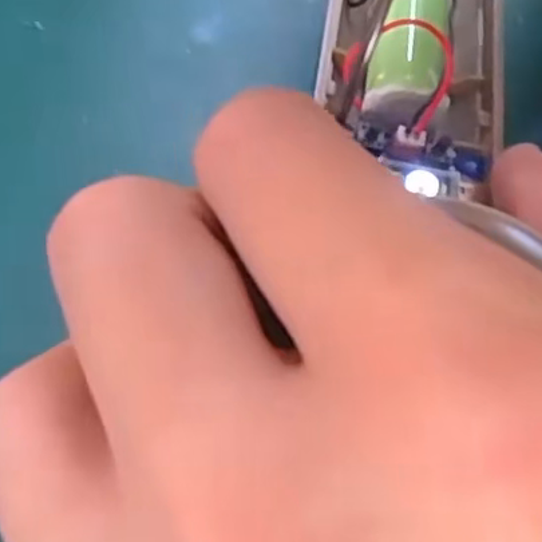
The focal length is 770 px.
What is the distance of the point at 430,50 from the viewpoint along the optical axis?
140 millimetres

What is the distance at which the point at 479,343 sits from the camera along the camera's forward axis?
0.204 ft

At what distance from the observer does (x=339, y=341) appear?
0.227 feet

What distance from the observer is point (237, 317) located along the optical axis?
0.08m

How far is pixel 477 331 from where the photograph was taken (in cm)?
6.3

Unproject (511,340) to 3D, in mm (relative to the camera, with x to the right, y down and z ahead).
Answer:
(18, 5, 62)

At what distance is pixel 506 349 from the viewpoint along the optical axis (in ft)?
0.20

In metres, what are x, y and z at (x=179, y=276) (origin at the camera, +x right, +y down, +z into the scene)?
(-0.010, 0.001, 0.081)

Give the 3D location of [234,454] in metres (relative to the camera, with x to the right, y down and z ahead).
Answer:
(-0.003, 0.015, 0.066)

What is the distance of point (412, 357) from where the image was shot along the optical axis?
0.06 metres

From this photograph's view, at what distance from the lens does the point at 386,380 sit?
0.06 meters

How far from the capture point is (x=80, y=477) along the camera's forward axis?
0.08 metres
